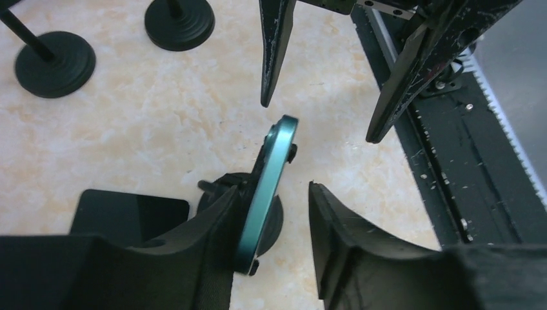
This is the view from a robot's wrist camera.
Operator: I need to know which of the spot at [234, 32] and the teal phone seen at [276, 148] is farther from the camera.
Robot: spot at [234, 32]
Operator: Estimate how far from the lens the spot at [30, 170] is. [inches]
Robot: 15.0
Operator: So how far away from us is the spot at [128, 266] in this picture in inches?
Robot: 1.3
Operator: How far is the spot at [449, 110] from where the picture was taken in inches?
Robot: 16.4
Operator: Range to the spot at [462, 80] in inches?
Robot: 16.9
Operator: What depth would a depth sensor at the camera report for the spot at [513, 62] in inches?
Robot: 17.5
